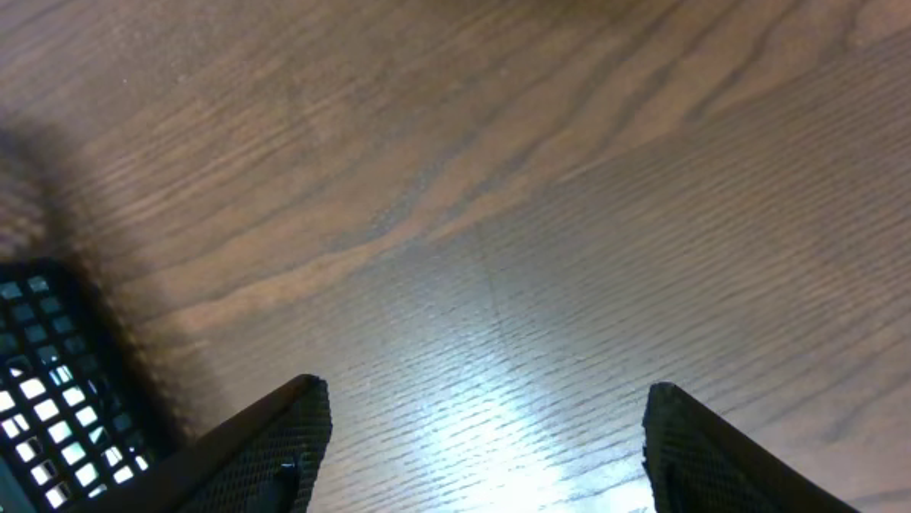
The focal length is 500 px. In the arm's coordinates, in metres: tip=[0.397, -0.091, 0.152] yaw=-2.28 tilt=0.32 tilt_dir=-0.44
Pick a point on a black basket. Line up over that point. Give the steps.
Black basket: at (86, 435)
Where the gripper would land: (513, 267)
Error right in the picture ≈ -0.211 m
Error up in the picture ≈ -0.083 m
Picture right, in the arm's axes = (cos(yaw), sin(yaw)) = (cos(-2.28), sin(-2.28)) = (-0.651, -0.759)
Picture up, in the arm's axes = (-sin(yaw), cos(yaw)) = (0.759, -0.651)
Move = error right · picture right + error up · picture up = -0.211 · (-0.651, -0.759) + (-0.083) · (0.759, -0.651) = (0.074, 0.214) m
Target = tip + move = (0.397, -0.091) + (0.074, 0.214) = (0.471, 0.123) m
Length of the move = √(0.074² + 0.214²) = 0.226 m
Already lined up (within 0.02 m)? 0.226 ≥ 0.02, so no
